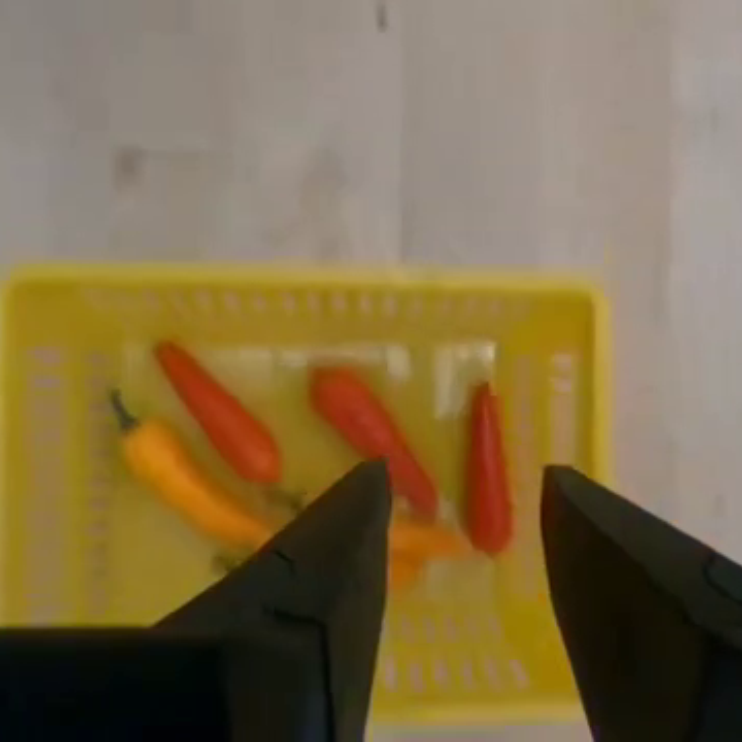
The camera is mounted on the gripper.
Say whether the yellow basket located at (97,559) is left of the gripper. yes
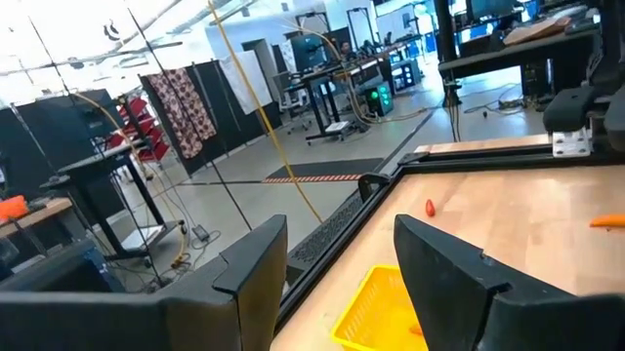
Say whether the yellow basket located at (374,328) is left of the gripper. no
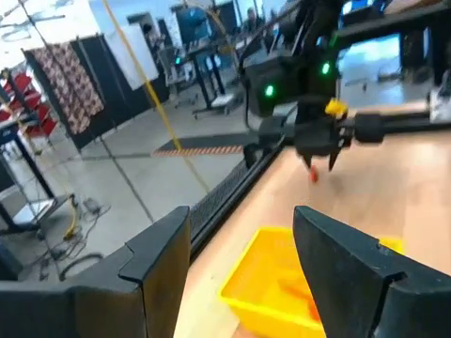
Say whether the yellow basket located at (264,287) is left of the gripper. no
